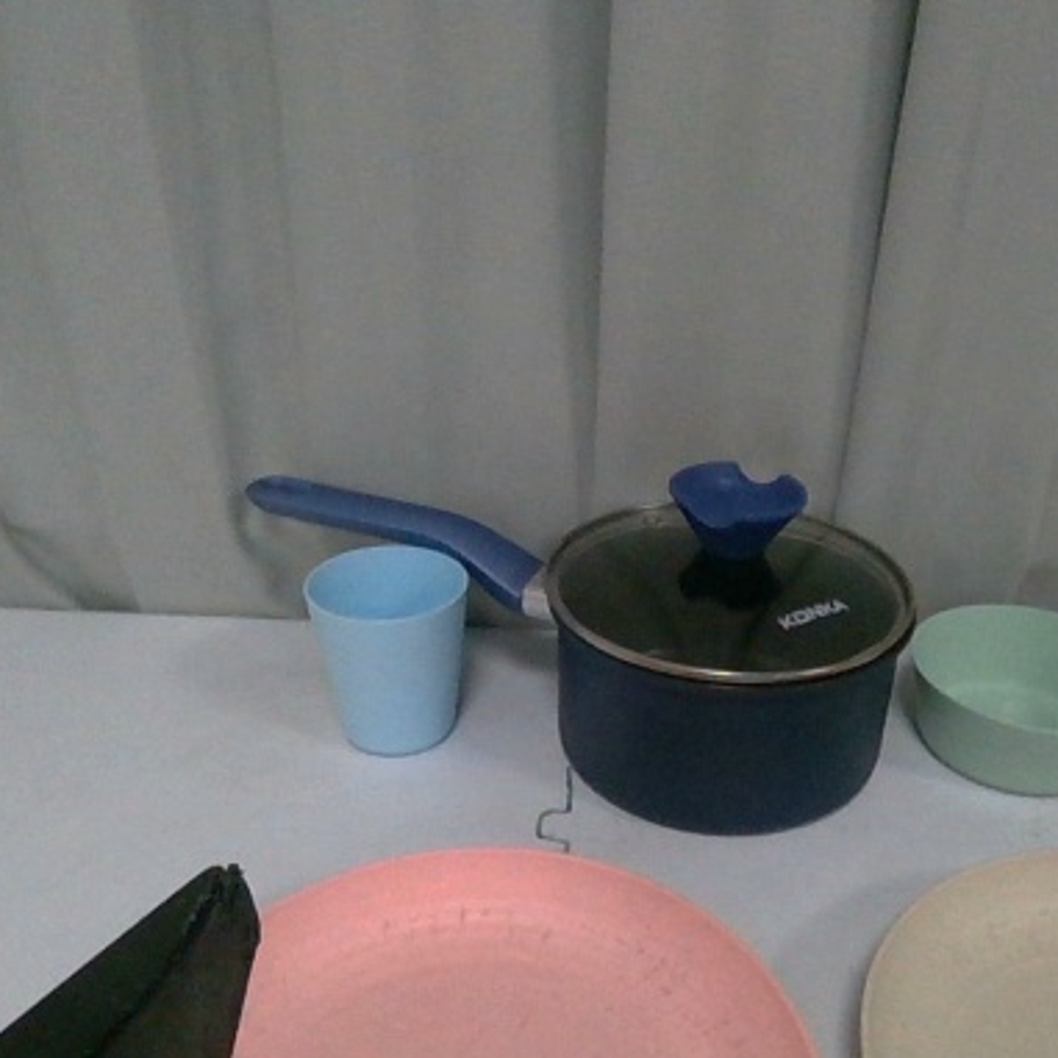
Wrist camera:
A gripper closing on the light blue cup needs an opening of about 0.064 m.
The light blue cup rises 0.088 m from the table.
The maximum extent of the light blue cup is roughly 0.102 m.
